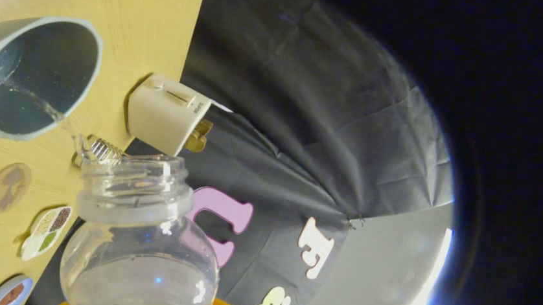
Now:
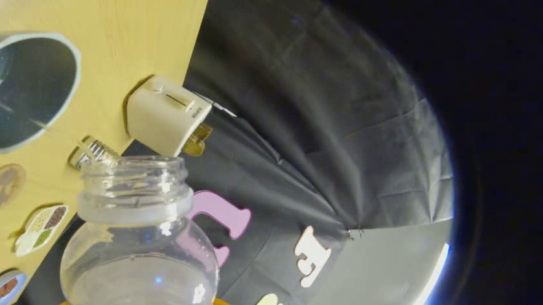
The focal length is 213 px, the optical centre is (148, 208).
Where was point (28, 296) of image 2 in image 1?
[34, 302]
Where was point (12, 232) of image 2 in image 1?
[18, 236]
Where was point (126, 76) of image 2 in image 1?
[127, 74]
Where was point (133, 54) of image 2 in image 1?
[133, 51]
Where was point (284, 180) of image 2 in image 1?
[283, 174]
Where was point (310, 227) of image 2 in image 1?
[311, 219]
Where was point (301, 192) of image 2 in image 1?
[301, 184]
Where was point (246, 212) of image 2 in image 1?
[248, 206]
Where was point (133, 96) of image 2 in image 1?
[133, 94]
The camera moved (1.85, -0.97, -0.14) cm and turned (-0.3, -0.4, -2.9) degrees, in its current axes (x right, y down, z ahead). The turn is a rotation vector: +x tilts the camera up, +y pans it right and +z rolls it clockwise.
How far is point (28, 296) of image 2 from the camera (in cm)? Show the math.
Match in image 1: (34, 302)
Lens distortion: too large to triangulate
Depth by eye ≈ 72.3 cm
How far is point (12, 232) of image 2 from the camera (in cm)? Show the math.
Match in image 1: (18, 236)
Lens distortion: too large to triangulate
Depth by eye ≈ 39.7 cm
